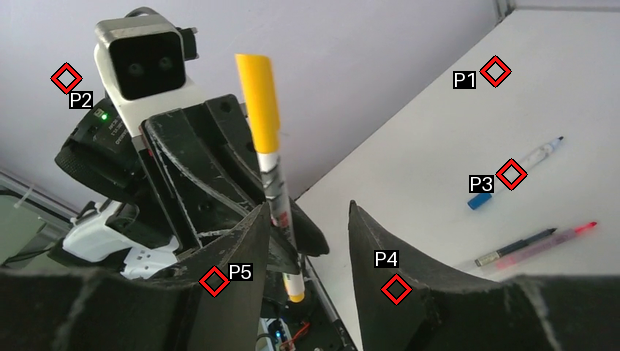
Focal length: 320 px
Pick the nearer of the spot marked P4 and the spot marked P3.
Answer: The spot marked P4
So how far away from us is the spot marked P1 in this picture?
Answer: 62.8 centimeters
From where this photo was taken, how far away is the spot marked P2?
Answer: 52.6 centimeters
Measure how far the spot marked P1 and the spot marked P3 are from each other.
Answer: 27.1 centimeters
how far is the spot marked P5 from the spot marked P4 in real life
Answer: 3.8 centimeters
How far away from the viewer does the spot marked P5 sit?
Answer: 6.5 centimeters
